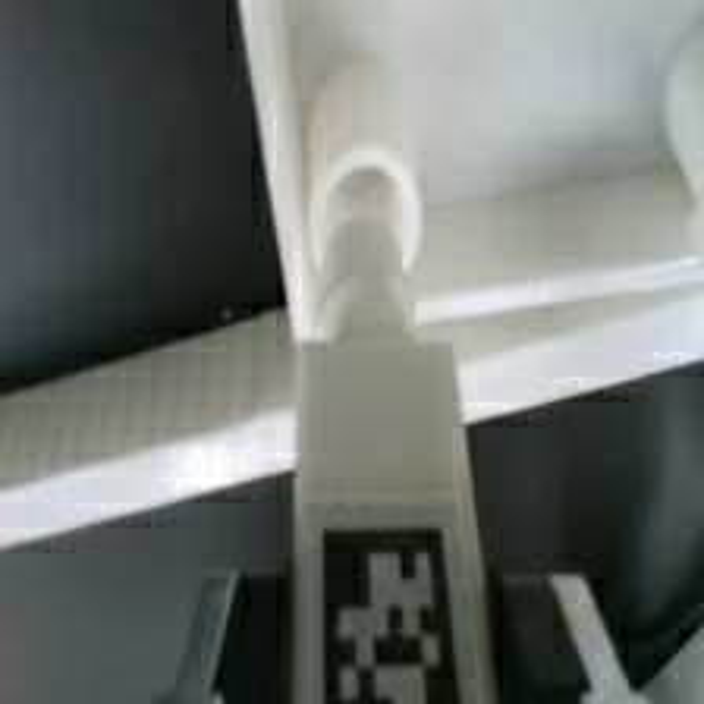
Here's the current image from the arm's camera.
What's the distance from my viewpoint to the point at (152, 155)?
Approx. 16.6 cm.
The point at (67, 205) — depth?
Approx. 17.3 cm.
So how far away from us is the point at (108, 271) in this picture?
Approx. 18.7 cm.
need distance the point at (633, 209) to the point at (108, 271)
Approx. 18.9 cm.
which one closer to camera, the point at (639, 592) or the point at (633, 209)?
The point at (633, 209).
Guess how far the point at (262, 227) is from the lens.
Approx. 18.0 cm.
